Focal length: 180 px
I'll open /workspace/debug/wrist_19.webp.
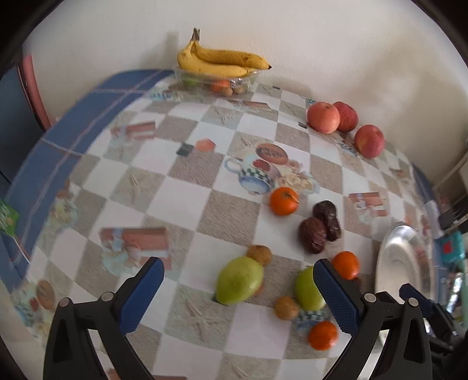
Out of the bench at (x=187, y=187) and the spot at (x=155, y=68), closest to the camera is the bench at (x=187, y=187).
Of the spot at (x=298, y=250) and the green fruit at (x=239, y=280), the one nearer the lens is the green fruit at (x=239, y=280).
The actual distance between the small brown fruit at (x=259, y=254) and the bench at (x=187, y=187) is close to 124 mm.
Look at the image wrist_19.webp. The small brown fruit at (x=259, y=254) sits 180 mm from the camera.
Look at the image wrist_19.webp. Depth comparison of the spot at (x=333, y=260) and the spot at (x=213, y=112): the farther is the spot at (x=213, y=112).
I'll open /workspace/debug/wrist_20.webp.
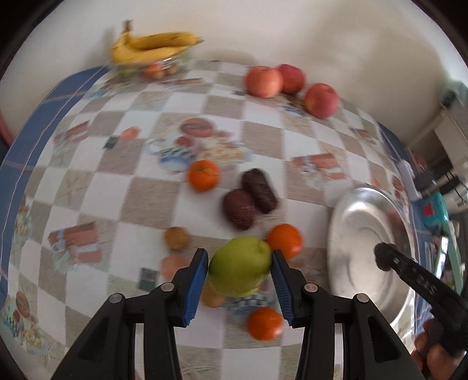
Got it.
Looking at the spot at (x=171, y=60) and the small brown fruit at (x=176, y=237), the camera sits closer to the small brown fruit at (x=176, y=237).
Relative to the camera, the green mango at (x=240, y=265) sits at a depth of 99 mm.
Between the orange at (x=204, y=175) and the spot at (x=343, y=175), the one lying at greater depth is the spot at (x=343, y=175).
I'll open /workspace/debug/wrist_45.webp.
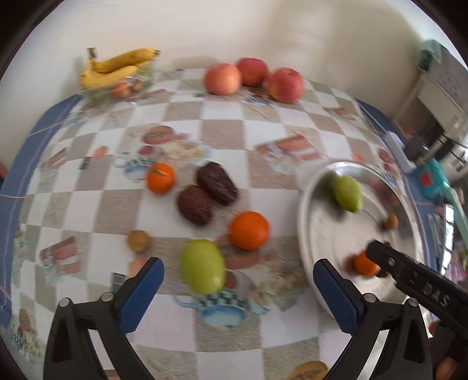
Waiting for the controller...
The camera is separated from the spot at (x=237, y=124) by 261 mm.
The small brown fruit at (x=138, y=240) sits 158 mm from the camera.
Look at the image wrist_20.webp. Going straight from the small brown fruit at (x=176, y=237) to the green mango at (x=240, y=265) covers 90 mm.
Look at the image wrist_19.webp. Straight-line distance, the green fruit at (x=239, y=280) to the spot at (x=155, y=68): 632 mm.
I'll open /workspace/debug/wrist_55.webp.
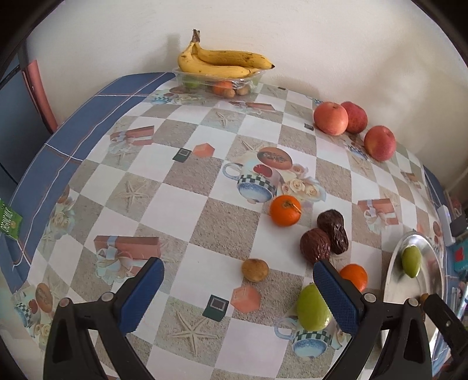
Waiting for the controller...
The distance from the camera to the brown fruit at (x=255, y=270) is 161 mm.
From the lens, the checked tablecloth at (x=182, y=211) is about 205 mm away.
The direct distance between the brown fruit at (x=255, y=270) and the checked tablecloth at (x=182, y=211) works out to 108 mm.
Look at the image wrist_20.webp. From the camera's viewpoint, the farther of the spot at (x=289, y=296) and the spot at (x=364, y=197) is the spot at (x=364, y=197).
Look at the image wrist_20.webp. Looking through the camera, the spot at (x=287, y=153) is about 255 mm away.
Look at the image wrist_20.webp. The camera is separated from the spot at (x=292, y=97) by 340 mm.
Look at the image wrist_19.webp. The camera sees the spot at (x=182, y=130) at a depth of 271 mm.
